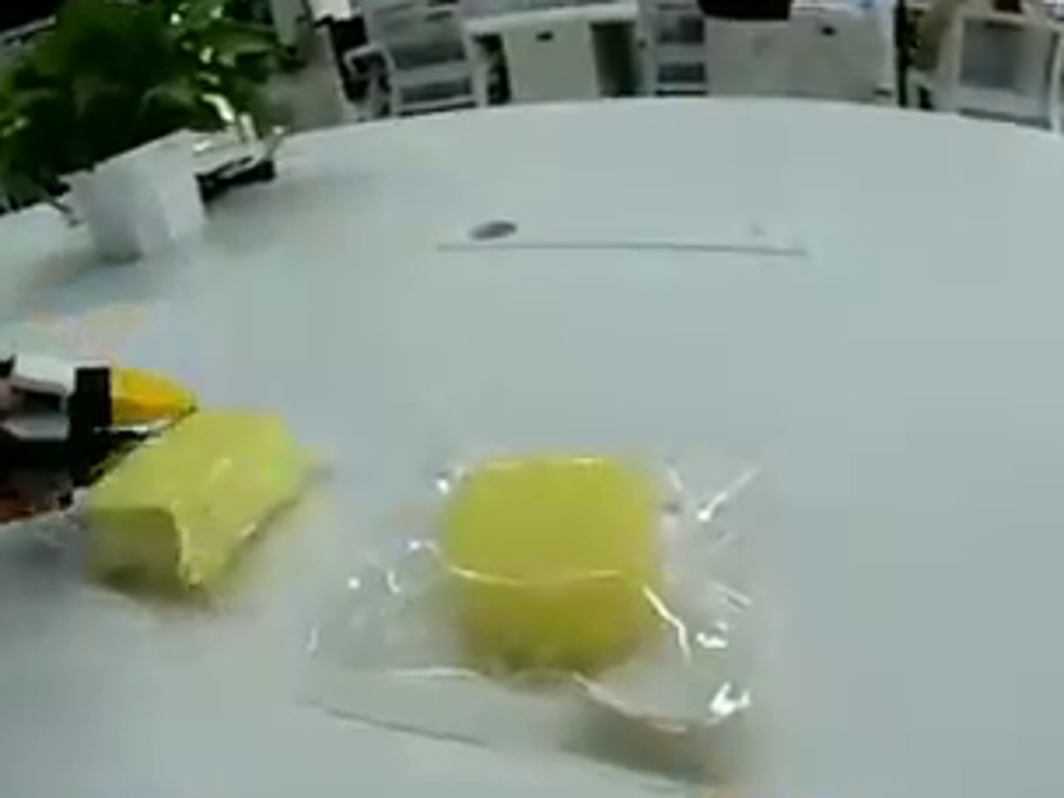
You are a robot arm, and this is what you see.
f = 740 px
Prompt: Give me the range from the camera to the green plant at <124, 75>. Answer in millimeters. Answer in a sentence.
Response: The camera is separated from the green plant at <124, 75> by 630 millimeters.

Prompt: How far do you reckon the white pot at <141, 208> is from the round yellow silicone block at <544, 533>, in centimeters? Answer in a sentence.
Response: distance from the white pot at <141, 208> to the round yellow silicone block at <544, 533> is roughly 71.2 centimeters

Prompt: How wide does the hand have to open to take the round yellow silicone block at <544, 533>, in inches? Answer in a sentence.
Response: Width-wise, the round yellow silicone block at <544, 533> comes in at 2.8 inches.

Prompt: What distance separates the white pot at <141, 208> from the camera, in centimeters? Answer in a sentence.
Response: In camera coordinates, the white pot at <141, 208> has a depth of 73.4 centimeters.

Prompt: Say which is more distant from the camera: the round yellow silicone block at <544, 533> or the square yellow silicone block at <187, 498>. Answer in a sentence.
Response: Of the round yellow silicone block at <544, 533> and the square yellow silicone block at <187, 498>, the one farther from the camera is the square yellow silicone block.

